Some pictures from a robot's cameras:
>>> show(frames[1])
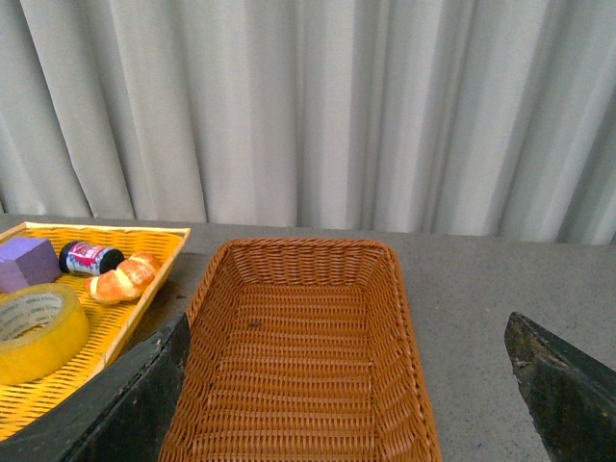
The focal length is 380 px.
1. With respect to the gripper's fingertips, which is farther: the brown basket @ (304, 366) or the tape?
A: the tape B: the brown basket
A
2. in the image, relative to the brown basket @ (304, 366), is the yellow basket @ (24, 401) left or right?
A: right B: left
B
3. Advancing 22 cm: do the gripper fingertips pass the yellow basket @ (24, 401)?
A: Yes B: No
A
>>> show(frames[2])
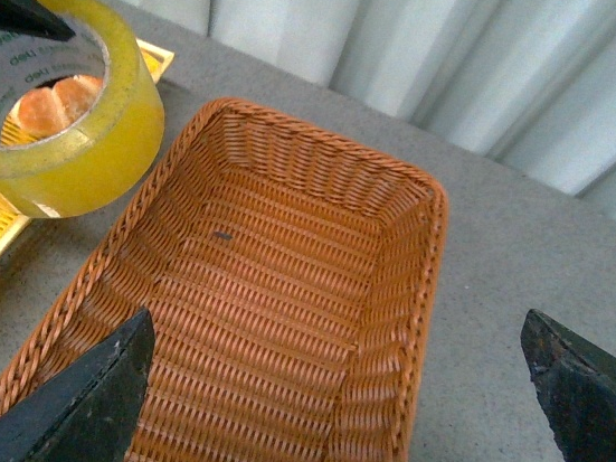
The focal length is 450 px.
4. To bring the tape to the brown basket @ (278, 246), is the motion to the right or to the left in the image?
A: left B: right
B
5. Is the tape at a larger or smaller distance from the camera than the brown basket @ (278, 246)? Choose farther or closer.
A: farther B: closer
B
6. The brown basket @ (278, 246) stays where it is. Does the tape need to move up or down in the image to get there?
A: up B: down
B
